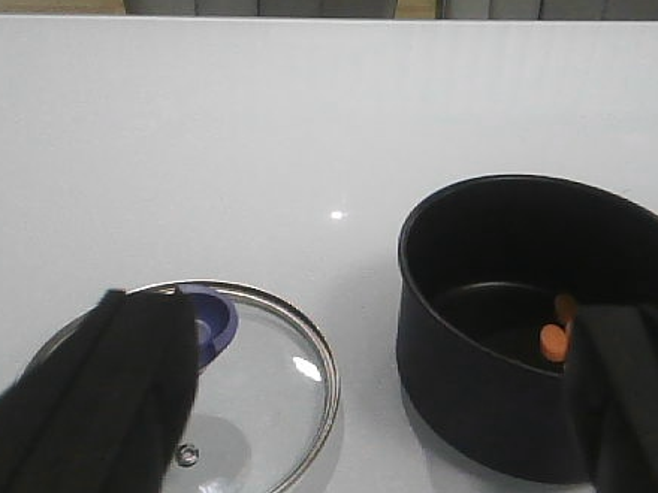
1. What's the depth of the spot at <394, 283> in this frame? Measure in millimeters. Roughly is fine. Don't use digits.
Four hundred ninety-nine millimetres
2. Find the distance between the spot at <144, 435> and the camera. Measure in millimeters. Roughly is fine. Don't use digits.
Eighty-eight millimetres
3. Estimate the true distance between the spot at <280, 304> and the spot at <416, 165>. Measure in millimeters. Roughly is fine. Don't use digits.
Two hundred fifteen millimetres
